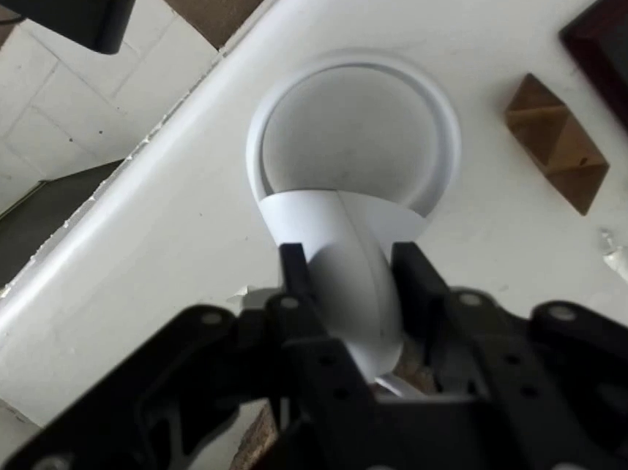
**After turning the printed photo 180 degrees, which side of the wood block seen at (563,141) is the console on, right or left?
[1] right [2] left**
1

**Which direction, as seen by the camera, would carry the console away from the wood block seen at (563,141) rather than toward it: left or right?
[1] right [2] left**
2

